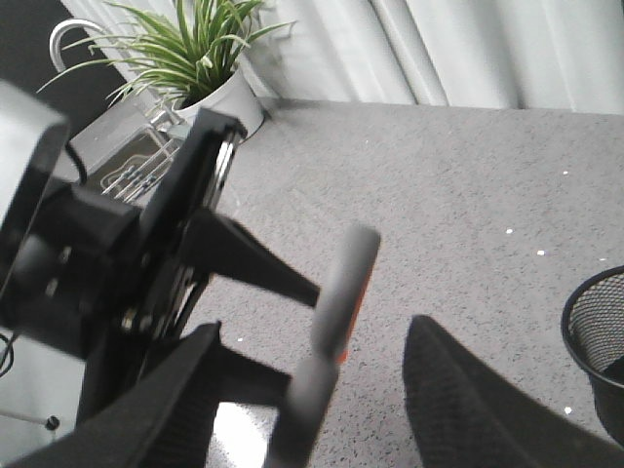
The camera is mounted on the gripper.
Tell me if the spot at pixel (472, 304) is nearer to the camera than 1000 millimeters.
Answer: Yep
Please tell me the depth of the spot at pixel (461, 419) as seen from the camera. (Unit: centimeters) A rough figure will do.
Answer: 8 centimeters
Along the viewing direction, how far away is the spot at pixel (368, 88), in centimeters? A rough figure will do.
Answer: 87 centimeters
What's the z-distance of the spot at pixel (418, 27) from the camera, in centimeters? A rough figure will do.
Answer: 67 centimeters
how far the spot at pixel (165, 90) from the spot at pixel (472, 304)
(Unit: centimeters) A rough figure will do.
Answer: 87 centimeters
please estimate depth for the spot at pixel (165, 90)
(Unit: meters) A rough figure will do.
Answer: 1.08 meters
